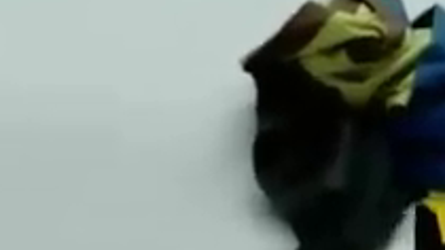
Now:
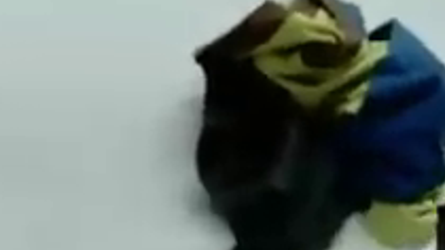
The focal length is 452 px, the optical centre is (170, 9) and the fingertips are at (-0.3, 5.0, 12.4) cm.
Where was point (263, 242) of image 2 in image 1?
[325, 242]
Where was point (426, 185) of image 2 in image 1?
out of view
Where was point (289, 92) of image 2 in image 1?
[338, 90]
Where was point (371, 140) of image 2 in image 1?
[422, 130]
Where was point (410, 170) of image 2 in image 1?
out of view
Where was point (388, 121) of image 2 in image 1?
[437, 109]
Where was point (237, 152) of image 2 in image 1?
[293, 153]
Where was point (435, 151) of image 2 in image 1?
out of view
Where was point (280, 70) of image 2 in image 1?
[327, 69]
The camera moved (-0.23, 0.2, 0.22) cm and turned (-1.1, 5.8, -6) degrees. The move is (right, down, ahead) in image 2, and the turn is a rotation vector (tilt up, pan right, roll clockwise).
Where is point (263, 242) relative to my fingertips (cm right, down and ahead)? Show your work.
Same point in image 1: (325, 242)
Lens distortion: too large to triangulate
Depth by eye ≈ 19.6 cm
Right of the camera ≈ 4.6 cm
Down from the camera ≈ 11.4 cm
Offset = (right, down, depth) − fingertips = (4.6, 11.4, 19.6) − (-0.3, 5.0, 12.4) = (4.9, 6.4, 7.2) cm
Would closing now pinch that exact spot? no
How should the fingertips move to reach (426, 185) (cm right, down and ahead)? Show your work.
Same point in image 1: out of view, so can't triangulate
Depth by eye ≈ 20.1 cm
Right of the camera ≈ 13.8 cm
Down from the camera ≈ 9.5 cm
Offset = (right, down, depth) − fingertips = (13.8, 9.5, 20.1) − (-0.3, 5.0, 12.4) = (14.1, 4.5, 7.7) cm
Would closing now pinch that exact spot? no
